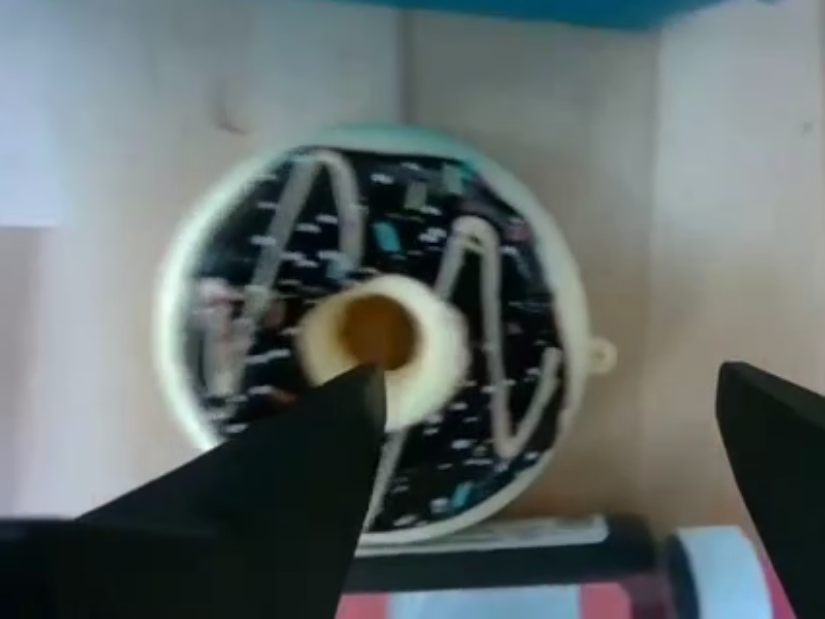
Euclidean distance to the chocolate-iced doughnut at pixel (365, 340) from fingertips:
3.5 centimetres.
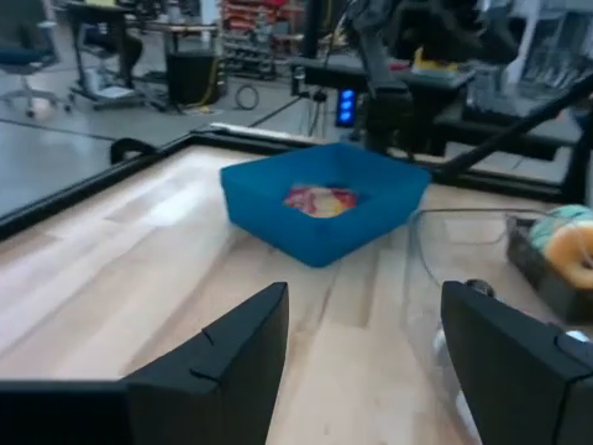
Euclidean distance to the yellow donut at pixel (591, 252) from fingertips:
37.2 centimetres.
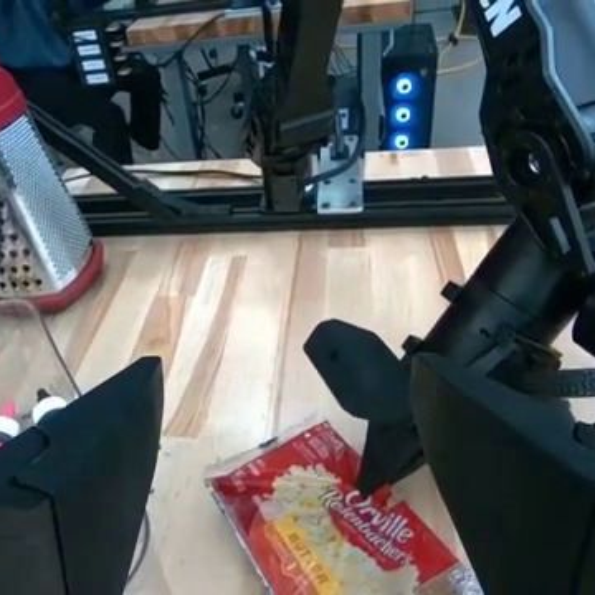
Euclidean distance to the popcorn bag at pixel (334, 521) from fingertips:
27.6 centimetres.
